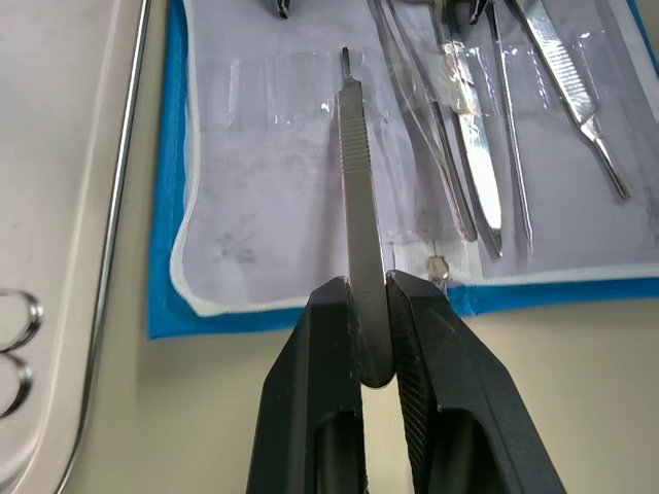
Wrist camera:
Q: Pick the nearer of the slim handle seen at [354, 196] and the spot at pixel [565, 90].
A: the slim handle seen at [354, 196]
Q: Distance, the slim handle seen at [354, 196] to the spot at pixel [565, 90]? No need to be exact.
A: 99 millimetres
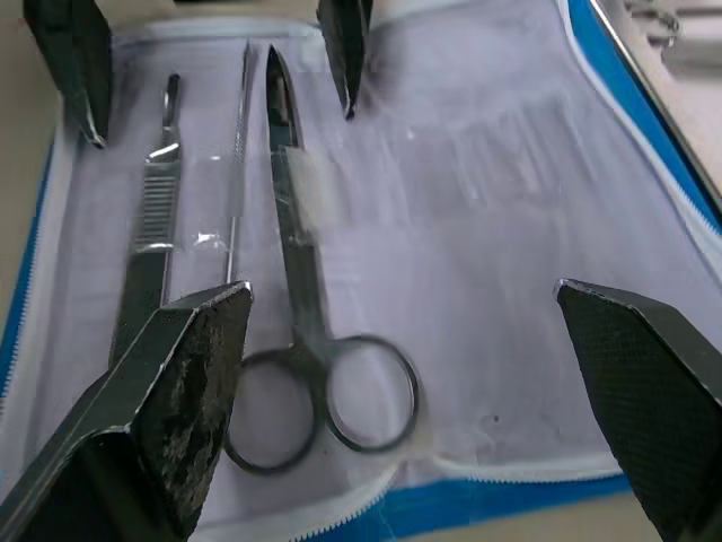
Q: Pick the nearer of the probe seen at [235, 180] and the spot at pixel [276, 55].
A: the probe seen at [235, 180]
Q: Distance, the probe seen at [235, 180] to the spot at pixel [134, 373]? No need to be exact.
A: 90 millimetres
